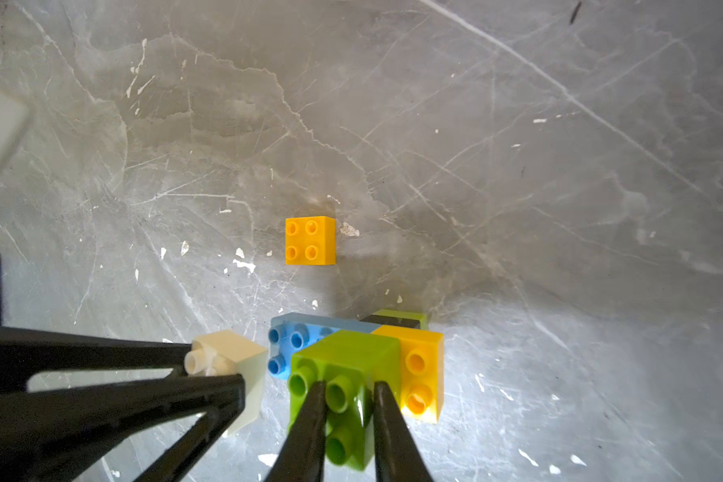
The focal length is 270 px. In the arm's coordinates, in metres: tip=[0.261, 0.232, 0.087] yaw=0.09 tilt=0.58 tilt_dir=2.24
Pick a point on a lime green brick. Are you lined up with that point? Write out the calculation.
Lime green brick: at (351, 358)
Going straight down, the gripper lands at: (348, 394)
Error right in the picture ≈ 0.002 m
Error up in the picture ≈ 0.013 m
Picture right, in the arm's axes = (cos(yaw), sin(yaw)) = (cos(0.09), sin(0.09)) = (0.996, 0.090)
Picture up, in the arm's axes = (-sin(yaw), cos(yaw)) = (-0.090, 0.996)
Move = error right × picture right + error up × picture up = 0.002 × (0.996, 0.090) + 0.013 × (-0.090, 0.996) = (0.001, 0.013) m
Target = tip + move = (0.261, 0.232) + (0.001, 0.013) = (0.262, 0.245) m
Length of the move = √(0.001² + 0.013²) = 0.013 m
Lined up (within 0.02 m)? 0.013 < 0.02, so yes
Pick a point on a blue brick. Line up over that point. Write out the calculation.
Blue brick: at (297, 329)
Going straight down, the gripper lands at: (348, 394)
Error right in the picture ≈ -0.037 m
Error up in the picture ≈ 0.009 m
Picture right, in the arm's axes = (cos(yaw), sin(yaw)) = (cos(0.09), sin(0.09)) = (0.996, 0.090)
Picture up, in the arm's axes = (-sin(yaw), cos(yaw)) = (-0.090, 0.996)
Move = error right × picture right + error up × picture up = -0.037 × (0.996, 0.090) + 0.009 × (-0.090, 0.996) = (-0.038, 0.006) m
Target = tip + move = (0.261, 0.232) + (-0.038, 0.006) = (0.223, 0.238) m
Length of the move = √((-0.038)² + 0.006²) = 0.038 m
Lined up before moving (within 0.02 m)? 0.038 ≥ 0.02, so no
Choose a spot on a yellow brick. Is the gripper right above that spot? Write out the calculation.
Yellow brick: at (310, 232)
Going straight down, the gripper lands at: (348, 394)
Error right in the picture ≈ -0.049 m
Error up in the picture ≈ 0.056 m
Picture right, in the arm's axes = (cos(yaw), sin(yaw)) = (cos(0.09), sin(0.09)) = (0.996, 0.090)
Picture up, in the arm's axes = (-sin(yaw), cos(yaw)) = (-0.090, 0.996)
Move = error right × picture right + error up × picture up = -0.049 × (0.996, 0.090) + 0.056 × (-0.090, 0.996) = (-0.054, 0.051) m
Target = tip + move = (0.261, 0.232) + (-0.054, 0.051) = (0.207, 0.283) m
Length of the move = √((-0.054)² + 0.051²) = 0.074 m
Lined up (within 0.02 m)? 0.074 ≥ 0.02, so no
